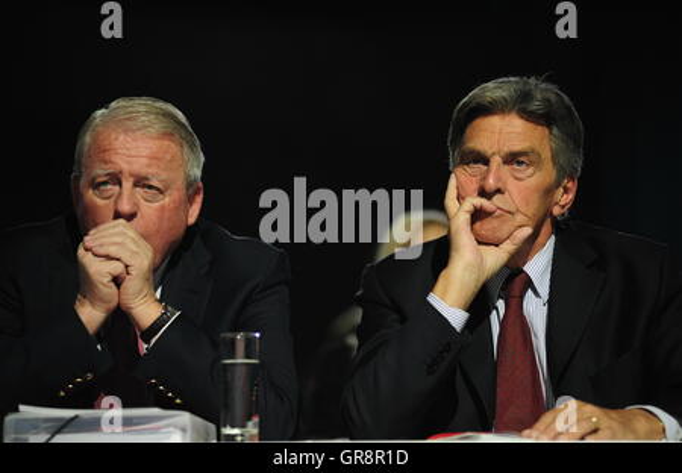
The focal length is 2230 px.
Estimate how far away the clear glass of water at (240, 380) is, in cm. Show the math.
Edges: (240, 331), (239, 442)
Real span ≈ 24.3 cm
Span in the image = √((240 - 239)² + (442 - 331)²) = 111 px
Distance = focal length × real span / span in the image = 2230 × 24.3 / 111 = 488.2 cm
